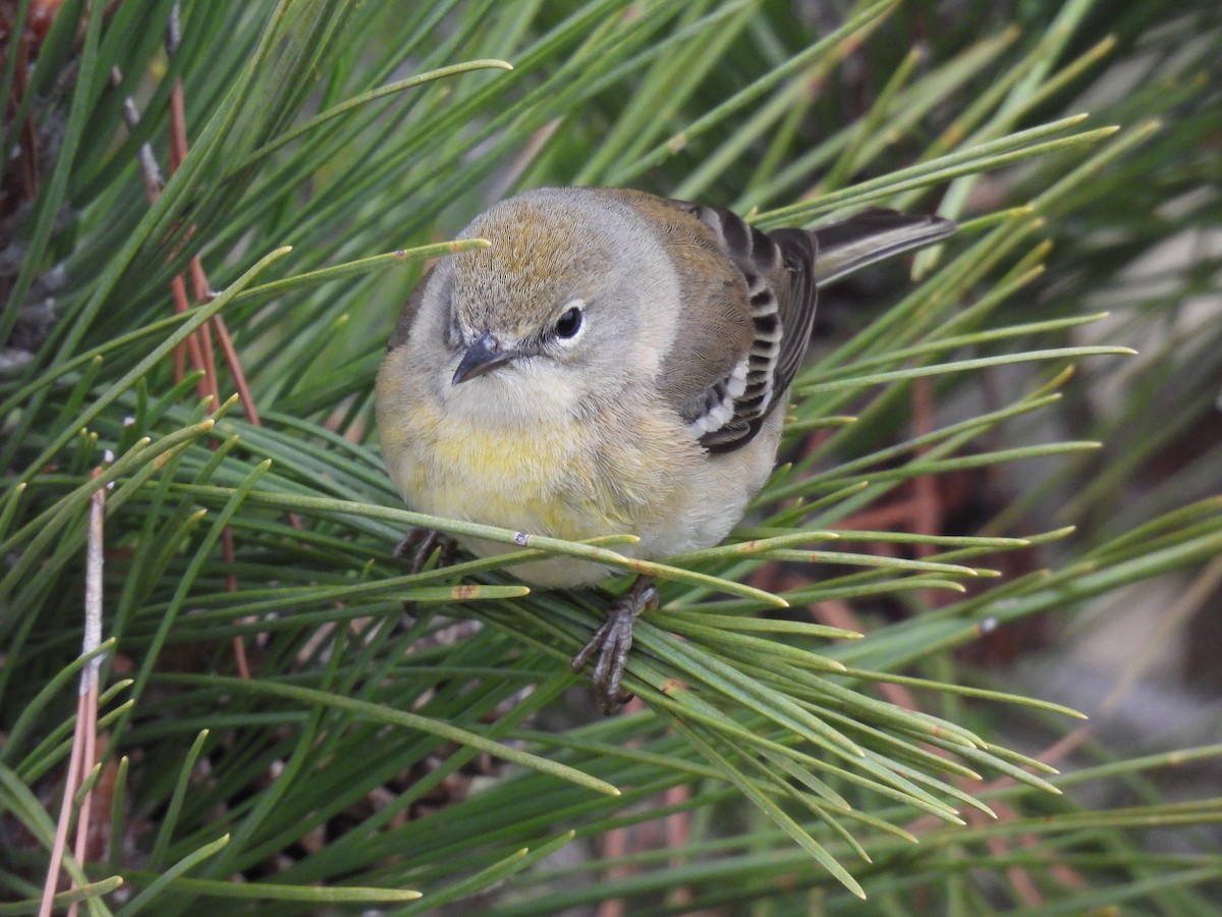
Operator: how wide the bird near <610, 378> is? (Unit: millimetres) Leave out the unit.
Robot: 61
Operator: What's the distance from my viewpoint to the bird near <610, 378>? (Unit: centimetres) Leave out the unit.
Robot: 30.6
